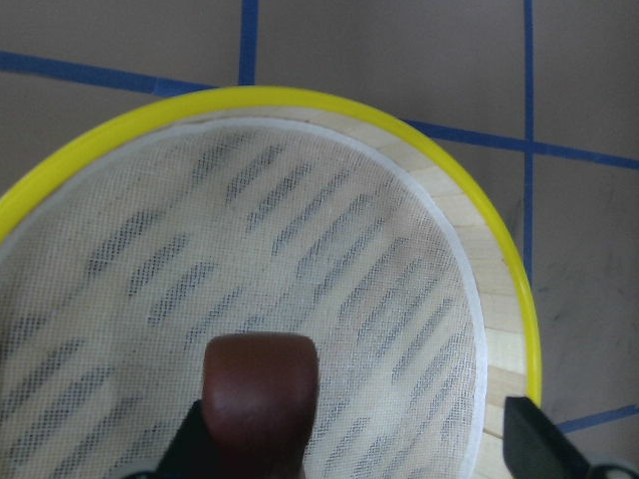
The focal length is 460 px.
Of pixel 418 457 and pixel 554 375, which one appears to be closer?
pixel 418 457

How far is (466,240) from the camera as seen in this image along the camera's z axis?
210 mm

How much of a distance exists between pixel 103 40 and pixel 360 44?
156 mm

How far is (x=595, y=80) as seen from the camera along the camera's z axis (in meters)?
0.419

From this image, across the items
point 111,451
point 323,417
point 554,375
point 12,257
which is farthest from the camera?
point 554,375

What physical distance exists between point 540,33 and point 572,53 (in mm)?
43

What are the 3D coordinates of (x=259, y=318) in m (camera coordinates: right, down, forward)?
(-0.024, 0.032, 0.188)

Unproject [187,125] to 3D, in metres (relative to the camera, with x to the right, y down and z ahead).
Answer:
(-0.046, -0.040, 0.162)

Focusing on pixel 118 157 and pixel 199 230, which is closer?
pixel 118 157

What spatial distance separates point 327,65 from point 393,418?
8.32 inches

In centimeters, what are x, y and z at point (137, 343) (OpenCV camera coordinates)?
(-6.8, 3.9, 17.5)

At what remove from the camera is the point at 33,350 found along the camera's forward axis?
0.160m

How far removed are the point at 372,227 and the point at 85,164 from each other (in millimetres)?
117

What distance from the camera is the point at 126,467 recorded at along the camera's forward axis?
0.559ft

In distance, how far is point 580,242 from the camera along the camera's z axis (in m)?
0.406

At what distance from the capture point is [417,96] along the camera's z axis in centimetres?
32.7

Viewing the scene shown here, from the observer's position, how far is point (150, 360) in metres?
0.177

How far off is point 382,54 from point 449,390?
0.718ft

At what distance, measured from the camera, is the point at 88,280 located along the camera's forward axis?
0.166m

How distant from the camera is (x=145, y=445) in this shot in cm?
17.4

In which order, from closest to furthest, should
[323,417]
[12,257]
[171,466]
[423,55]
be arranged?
1. [171,466]
2. [12,257]
3. [323,417]
4. [423,55]

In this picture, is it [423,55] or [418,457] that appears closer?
[418,457]

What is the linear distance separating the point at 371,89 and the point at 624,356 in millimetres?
352
